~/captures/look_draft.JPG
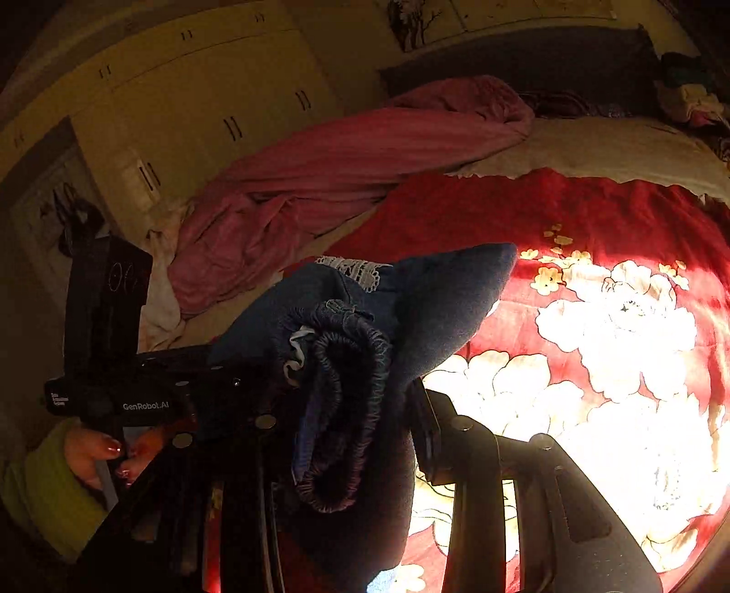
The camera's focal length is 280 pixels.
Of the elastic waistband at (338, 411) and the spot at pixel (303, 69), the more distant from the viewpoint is the spot at pixel (303, 69).
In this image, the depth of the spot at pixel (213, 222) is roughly 0.61m.
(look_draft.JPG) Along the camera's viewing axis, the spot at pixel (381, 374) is 0.11m out.
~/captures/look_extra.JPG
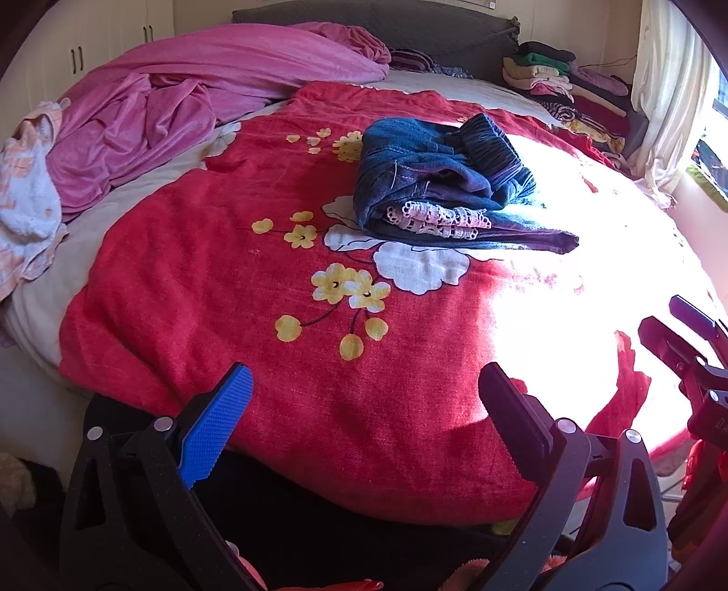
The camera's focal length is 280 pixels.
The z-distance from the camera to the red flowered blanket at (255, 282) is 0.18m.
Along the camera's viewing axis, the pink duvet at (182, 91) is 0.35m out.
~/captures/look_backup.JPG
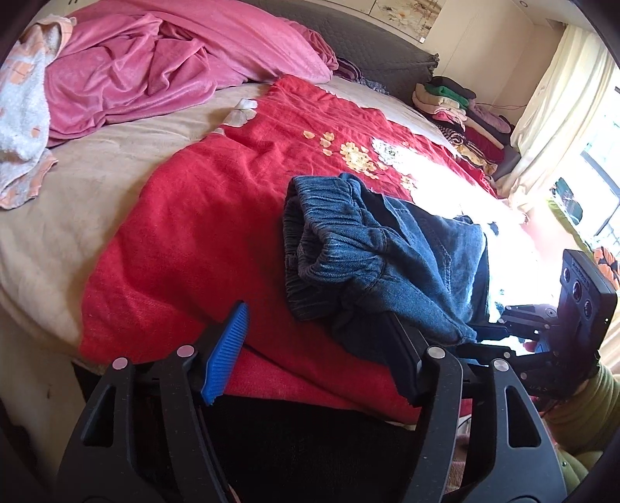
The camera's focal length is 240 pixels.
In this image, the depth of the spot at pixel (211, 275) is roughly 0.14m.
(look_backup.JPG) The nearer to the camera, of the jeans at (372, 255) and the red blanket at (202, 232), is the jeans.
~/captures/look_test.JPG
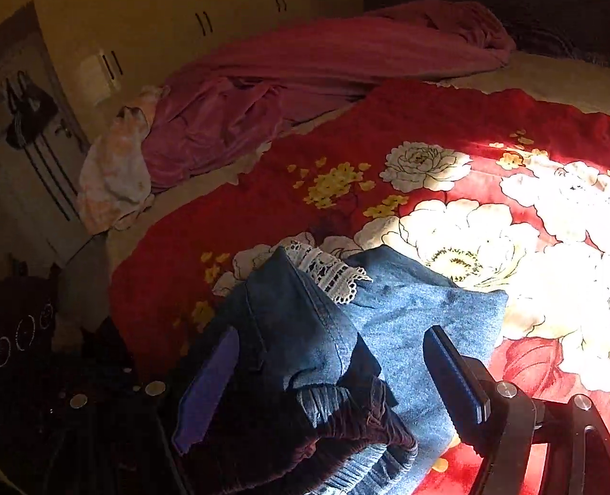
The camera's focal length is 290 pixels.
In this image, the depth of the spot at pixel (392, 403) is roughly 0.14m.
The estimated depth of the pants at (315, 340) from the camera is 0.15m.
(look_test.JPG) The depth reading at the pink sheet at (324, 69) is 0.63m.
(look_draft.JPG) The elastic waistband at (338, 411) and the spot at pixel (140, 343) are 0.72m apart.
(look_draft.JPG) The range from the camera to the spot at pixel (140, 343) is 0.55m.
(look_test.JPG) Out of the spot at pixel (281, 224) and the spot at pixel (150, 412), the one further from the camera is the spot at pixel (281, 224).
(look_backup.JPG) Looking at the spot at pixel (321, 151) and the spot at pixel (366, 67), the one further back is the spot at pixel (366, 67).
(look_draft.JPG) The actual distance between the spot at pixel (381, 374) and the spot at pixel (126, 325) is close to 0.17m.
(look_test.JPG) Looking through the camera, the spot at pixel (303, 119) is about 0.68m away.
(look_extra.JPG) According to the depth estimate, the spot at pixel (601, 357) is 0.14m from the camera.
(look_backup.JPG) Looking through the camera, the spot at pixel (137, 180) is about 0.18m away.
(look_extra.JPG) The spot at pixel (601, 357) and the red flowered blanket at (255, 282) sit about 0.24m from each other.
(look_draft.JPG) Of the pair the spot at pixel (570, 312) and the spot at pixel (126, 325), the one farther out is the spot at pixel (570, 312).
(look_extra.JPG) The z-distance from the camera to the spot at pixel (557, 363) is 0.14m.
